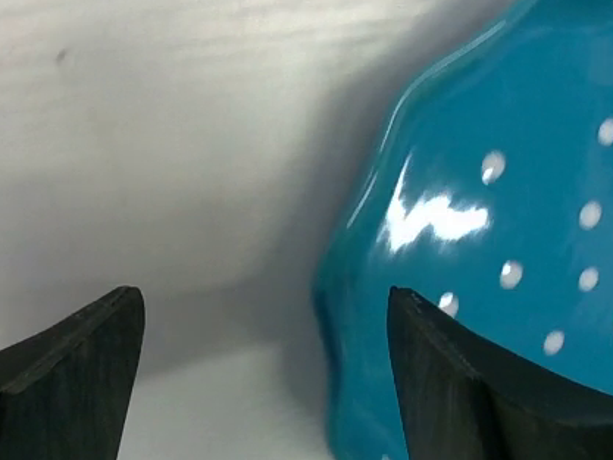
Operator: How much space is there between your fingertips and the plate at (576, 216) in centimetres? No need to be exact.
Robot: Something like 10 centimetres.
